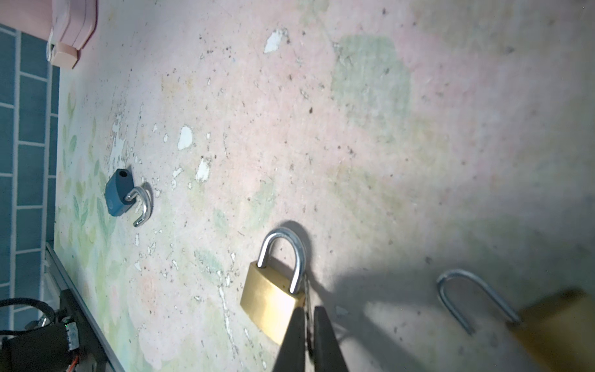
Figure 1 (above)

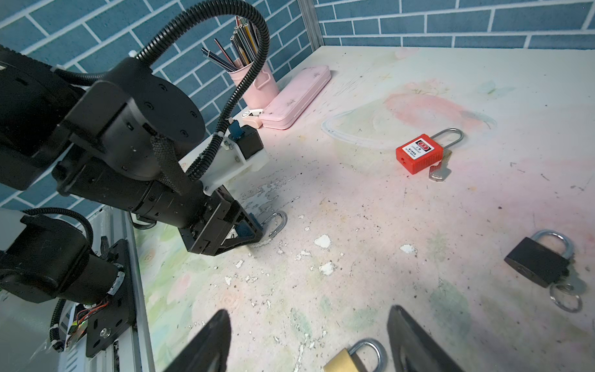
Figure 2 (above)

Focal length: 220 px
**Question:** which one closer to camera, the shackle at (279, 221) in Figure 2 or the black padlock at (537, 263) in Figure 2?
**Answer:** The black padlock.

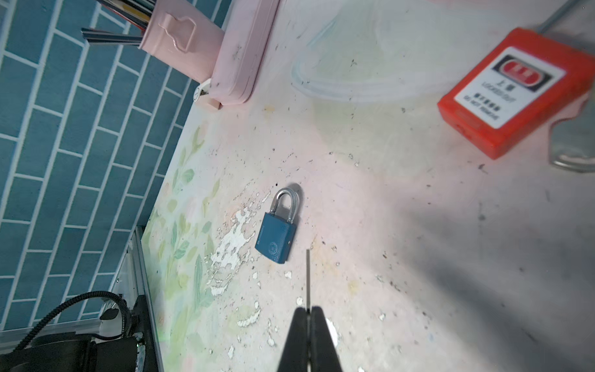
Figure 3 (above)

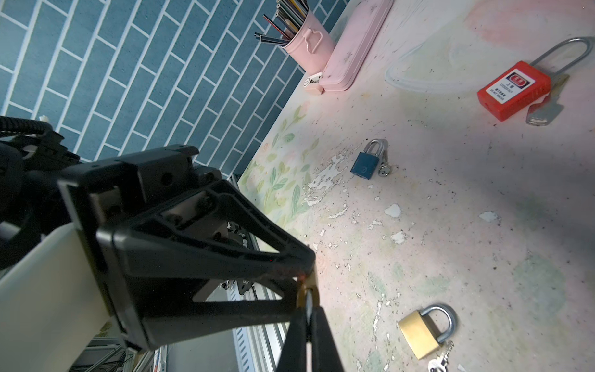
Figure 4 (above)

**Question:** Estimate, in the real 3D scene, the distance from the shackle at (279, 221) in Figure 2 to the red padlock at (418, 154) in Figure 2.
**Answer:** 215 millimeters.

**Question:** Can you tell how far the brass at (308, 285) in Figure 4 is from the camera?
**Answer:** 96 millimeters.

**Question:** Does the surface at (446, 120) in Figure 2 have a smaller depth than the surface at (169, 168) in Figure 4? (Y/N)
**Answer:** N.

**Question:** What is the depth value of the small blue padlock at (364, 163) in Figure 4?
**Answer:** 344 millimeters.

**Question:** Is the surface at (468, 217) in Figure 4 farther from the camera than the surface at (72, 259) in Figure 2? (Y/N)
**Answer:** N.

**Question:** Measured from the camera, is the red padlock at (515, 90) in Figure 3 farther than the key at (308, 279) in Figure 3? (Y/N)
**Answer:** N.

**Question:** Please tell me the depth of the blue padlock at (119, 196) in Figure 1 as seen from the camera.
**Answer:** 224 millimeters.

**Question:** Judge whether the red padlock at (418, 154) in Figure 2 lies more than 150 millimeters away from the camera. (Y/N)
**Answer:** Y.

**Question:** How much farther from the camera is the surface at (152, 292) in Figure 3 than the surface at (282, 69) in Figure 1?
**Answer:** 288 millimeters.

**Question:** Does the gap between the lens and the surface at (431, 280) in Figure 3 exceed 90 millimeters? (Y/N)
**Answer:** Y.

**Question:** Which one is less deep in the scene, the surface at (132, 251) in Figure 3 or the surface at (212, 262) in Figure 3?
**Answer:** The surface at (212, 262) in Figure 3.

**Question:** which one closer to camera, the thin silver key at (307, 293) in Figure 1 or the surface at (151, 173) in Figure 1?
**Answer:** The thin silver key at (307, 293) in Figure 1.

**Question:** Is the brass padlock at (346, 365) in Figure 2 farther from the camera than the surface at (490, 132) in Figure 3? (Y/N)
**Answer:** Y.

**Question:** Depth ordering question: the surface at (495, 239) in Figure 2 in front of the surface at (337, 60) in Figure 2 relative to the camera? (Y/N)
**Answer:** Y.

